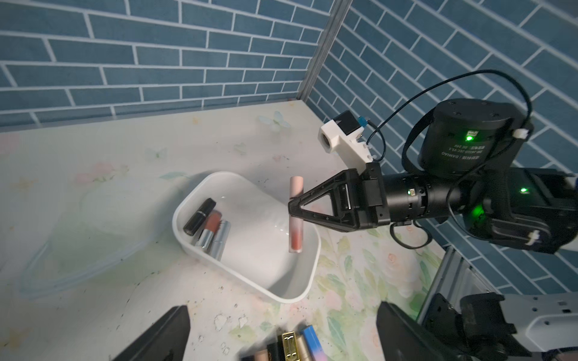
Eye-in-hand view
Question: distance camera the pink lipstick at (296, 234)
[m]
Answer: Roughly 0.250m.

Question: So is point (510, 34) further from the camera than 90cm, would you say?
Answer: no

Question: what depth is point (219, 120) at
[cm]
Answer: 56.6cm from the camera.

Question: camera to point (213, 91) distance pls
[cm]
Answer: About 58.3cm.

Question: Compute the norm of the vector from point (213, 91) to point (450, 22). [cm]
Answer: My estimate is 60.4cm.

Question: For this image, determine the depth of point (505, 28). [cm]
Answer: It's roughly 41.3cm from the lens.

